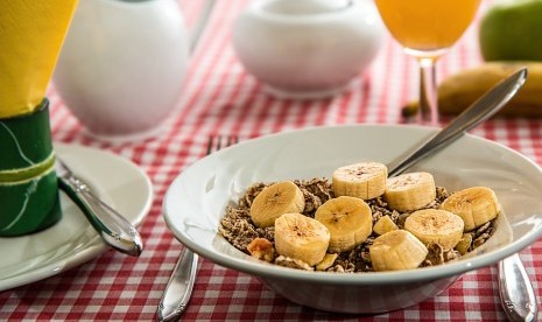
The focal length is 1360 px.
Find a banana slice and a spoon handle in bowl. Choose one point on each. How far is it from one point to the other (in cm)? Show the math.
Banana slice: at (345, 222), depth: about 72.6 cm
Spoon handle in bowl: at (464, 120), depth: about 84.2 cm
Difference in the image plane: about 9.9 cm
Depth difference = 84.2 - 72.6 = 11.6 cm
Straight-line distance = sqrt(difference in the image plane^2 + depth difference^2) = sqrt(9.9^2 + 11.6^2) = 15.3 cm
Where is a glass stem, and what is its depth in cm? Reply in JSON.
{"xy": [428, 92], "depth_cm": 98.2}
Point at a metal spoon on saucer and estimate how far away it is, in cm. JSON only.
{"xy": [99, 214], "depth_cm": 81.4}
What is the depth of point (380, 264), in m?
0.693
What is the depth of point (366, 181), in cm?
76.0
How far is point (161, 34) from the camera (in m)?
1.001
